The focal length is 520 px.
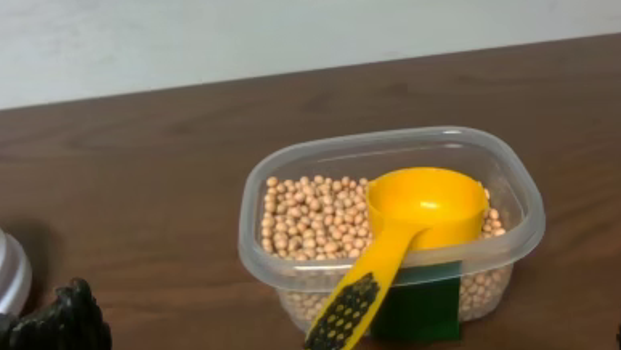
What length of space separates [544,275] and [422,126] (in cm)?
20.1

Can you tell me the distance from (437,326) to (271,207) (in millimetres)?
112

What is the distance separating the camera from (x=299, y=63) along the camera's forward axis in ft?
2.01

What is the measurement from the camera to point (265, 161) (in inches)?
12.74

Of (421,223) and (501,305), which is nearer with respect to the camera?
(421,223)

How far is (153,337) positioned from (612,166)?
0.35 m

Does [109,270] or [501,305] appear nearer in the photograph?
[501,305]

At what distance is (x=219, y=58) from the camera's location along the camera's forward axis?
1.986 feet

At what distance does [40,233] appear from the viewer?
423 mm

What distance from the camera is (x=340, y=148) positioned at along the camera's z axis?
0.33m

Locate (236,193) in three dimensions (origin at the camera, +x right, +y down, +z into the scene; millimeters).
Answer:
(-59, 14, 432)

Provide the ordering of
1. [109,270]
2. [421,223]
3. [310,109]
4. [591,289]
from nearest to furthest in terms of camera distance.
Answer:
[421,223] < [591,289] < [109,270] < [310,109]

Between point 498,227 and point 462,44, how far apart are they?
0.36 metres

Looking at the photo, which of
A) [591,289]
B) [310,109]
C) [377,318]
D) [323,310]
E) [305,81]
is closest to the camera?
[323,310]

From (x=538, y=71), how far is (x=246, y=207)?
15.88 inches

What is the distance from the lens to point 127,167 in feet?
1.59

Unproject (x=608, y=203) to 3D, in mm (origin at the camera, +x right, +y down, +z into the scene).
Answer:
(214, 20, 358)

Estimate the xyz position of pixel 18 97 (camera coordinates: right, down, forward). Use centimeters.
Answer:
(-33.6, -9.1, 62.2)

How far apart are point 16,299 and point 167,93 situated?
1.061ft

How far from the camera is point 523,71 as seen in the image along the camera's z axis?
54.8cm

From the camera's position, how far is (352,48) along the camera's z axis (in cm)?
60.5

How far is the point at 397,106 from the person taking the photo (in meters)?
0.52

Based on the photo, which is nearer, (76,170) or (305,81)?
(76,170)
